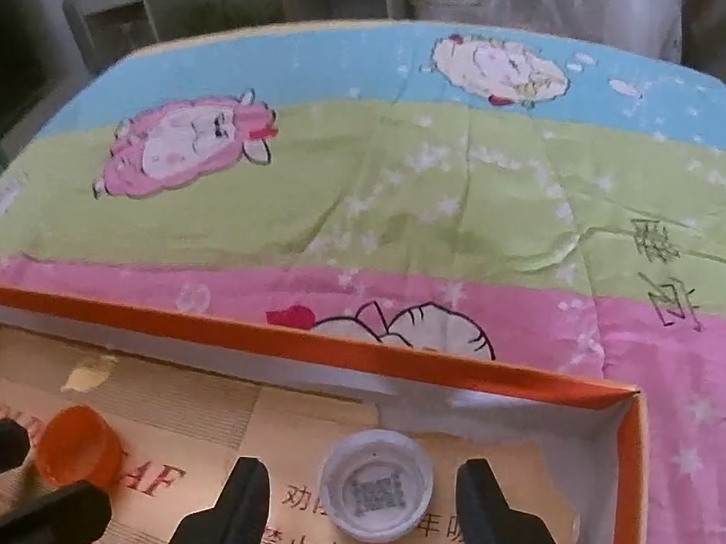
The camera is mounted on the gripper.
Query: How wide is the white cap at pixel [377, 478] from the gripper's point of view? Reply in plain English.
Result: Measured across, the white cap at pixel [377, 478] comes to 1.2 in.
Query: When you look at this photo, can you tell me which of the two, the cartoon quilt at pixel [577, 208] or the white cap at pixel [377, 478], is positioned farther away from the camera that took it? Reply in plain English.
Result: Looking at the cartoon quilt at pixel [577, 208] and the white cap at pixel [377, 478], the one further back is the cartoon quilt.
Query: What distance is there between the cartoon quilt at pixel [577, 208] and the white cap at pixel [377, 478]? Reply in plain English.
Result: From the cartoon quilt at pixel [577, 208] to the white cap at pixel [377, 478] it is 5.8 in.
